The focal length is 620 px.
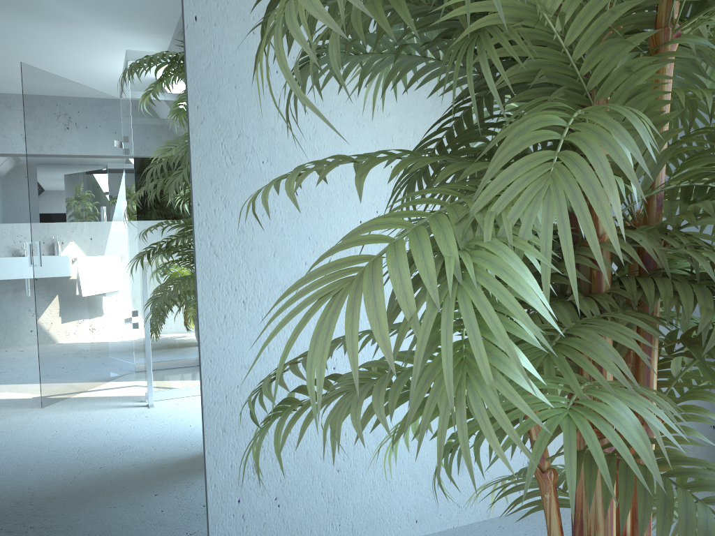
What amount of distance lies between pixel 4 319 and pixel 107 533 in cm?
61

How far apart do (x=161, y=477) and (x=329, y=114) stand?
1.10 metres

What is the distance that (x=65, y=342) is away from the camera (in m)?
1.55

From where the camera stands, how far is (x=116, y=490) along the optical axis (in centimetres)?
161

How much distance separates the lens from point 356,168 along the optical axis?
835 millimetres

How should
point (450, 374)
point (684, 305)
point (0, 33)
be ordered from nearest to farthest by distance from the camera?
point (450, 374) → point (684, 305) → point (0, 33)

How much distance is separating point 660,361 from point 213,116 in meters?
1.26

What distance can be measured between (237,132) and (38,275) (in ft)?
2.03

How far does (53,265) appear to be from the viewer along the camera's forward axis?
1.53 metres

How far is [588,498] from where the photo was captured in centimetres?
68

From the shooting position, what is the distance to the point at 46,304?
5.02ft

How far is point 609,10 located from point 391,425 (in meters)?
1.49

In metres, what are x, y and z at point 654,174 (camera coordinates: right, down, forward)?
(0.38, -0.12, 0.78)

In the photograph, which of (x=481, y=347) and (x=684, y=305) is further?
(x=684, y=305)

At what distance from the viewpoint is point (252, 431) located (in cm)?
173

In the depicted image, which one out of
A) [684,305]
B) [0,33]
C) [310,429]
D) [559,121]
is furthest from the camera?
[310,429]

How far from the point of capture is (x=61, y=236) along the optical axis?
154cm

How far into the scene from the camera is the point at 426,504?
1955 millimetres

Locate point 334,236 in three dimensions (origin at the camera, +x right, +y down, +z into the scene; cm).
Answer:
(-7, -9, 181)

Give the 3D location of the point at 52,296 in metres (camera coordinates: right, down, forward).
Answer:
(-0.76, 0.07, 1.53)

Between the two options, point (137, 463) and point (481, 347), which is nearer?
point (481, 347)

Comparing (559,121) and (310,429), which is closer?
(559,121)

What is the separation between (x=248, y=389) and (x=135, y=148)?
712 millimetres
